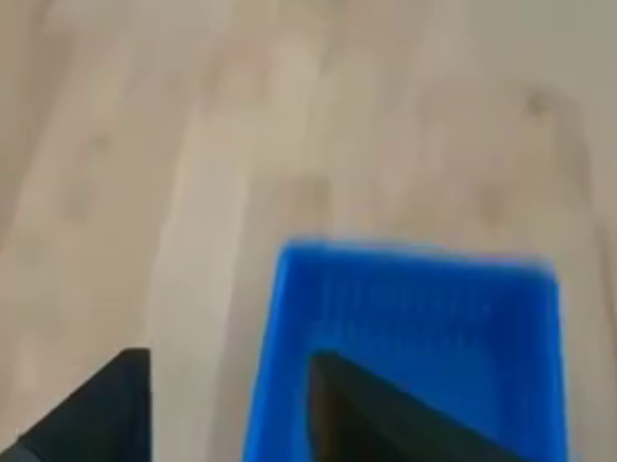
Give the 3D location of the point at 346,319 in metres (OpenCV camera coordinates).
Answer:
(0.016, 0.042, 0.351)

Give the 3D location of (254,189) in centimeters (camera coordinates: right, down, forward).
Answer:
(-3.3, -2.4, 42.9)

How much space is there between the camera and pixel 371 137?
453 millimetres

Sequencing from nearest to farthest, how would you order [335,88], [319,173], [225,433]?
[225,433], [319,173], [335,88]

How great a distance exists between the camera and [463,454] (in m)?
0.08

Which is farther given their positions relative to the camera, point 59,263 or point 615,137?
point 615,137

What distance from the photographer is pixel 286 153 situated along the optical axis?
44.6 cm

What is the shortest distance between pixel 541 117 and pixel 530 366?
0.19m

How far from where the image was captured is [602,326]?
382mm

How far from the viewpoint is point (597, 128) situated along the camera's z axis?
0.46m

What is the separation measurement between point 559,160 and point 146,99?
25.0 centimetres

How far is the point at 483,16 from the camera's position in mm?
515

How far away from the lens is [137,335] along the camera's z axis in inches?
14.66

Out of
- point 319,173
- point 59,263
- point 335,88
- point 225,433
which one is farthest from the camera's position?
point 335,88

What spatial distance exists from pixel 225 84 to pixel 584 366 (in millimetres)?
268

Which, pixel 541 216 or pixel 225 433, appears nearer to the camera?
pixel 225 433

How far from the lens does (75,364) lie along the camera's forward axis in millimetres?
361

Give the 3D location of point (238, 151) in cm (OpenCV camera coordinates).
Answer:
(-4.4, -4.8, 44.7)

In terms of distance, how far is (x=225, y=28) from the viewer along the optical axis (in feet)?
1.68

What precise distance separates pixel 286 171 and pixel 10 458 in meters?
0.38

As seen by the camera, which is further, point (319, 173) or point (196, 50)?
point (196, 50)

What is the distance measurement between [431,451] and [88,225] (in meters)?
0.37

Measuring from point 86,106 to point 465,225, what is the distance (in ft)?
0.81
